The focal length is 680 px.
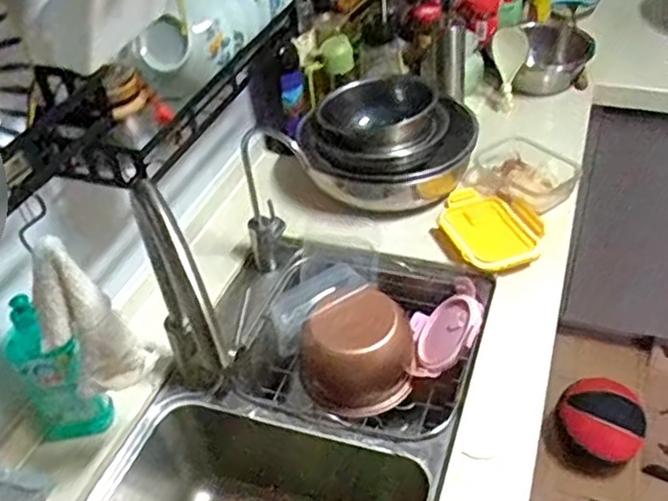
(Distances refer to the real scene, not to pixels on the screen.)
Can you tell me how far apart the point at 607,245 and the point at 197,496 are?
113.7 cm

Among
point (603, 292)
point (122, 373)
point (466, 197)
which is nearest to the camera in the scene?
point (122, 373)

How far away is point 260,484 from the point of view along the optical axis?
36.88 inches

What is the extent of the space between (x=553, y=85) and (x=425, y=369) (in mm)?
678

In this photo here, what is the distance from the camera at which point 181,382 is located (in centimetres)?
90.3

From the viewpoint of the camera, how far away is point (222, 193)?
3.334 ft

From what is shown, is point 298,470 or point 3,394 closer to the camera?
point 3,394

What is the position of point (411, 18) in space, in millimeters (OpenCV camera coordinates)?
(155, -459, 1345)

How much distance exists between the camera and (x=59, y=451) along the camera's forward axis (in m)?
0.819

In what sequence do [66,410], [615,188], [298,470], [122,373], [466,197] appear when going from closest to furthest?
[122,373] → [66,410] → [298,470] → [466,197] → [615,188]

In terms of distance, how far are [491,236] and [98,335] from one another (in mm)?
619

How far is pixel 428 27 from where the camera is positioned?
1312 millimetres

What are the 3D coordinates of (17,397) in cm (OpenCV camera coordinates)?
(-37.2, 17.3, 82.9)

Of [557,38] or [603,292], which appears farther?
[603,292]

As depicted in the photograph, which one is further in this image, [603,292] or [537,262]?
[603,292]

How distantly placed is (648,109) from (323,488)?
3.143 feet

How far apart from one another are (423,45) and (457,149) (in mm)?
418

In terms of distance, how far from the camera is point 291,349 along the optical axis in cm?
100.6

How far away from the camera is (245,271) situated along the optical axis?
107.5cm

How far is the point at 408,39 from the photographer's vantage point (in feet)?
4.594

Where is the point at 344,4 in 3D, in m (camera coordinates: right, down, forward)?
(0.020, -0.465, 1.293)

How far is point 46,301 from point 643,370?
154.9 cm

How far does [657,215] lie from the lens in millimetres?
1513
